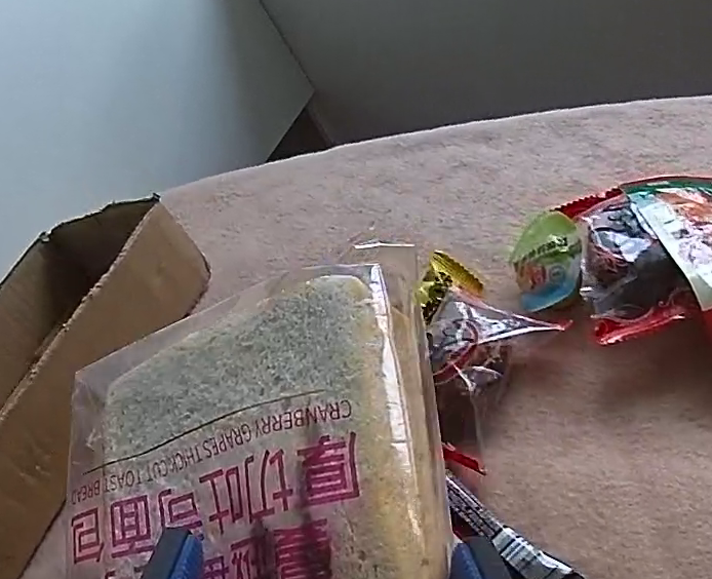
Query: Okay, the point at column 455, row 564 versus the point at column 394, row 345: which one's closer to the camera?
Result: The point at column 455, row 564
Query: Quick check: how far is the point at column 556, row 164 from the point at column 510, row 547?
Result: Approx. 21.8 cm
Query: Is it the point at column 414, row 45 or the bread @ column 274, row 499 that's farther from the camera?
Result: The point at column 414, row 45
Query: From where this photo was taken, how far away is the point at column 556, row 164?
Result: Approx. 32.5 cm
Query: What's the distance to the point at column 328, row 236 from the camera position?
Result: Approx. 36.9 cm
